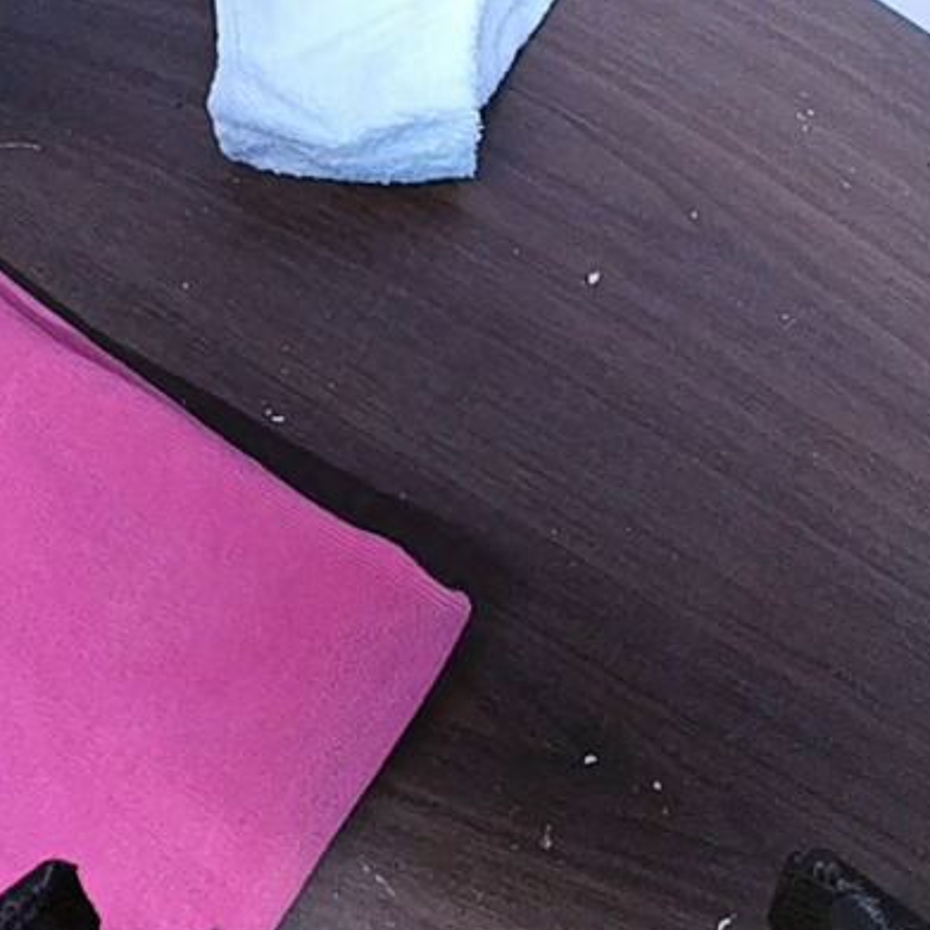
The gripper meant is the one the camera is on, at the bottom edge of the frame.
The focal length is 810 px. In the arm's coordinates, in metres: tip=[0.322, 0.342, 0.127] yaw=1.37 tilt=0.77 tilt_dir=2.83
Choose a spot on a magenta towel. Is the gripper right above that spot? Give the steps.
Magenta towel: at (29, 614)
Going straight down, the gripper lands at: (393, 840)
Error right in the picture ≈ -0.098 m
Error up in the picture ≈ 0.056 m
Picture right, in the arm's axes = (cos(yaw), sin(yaw)) = (cos(1.37), sin(1.37)) = (0.199, 0.980)
Picture up, in the arm's axes = (-sin(yaw), cos(yaw)) = (-0.980, 0.199)
Move = error right × picture right + error up × picture up = -0.098 × (0.199, 0.980) + 0.056 × (-0.980, 0.199) = (-0.074, -0.085) m
New position = tip + move = (0.322, 0.342) + (-0.074, -0.085) = (0.248, 0.257) m
Distance to move = √((-0.074)² + (-0.085)²) = 0.113 m
Lined up (within 0.02 m)? 0.113 ≥ 0.02, so no
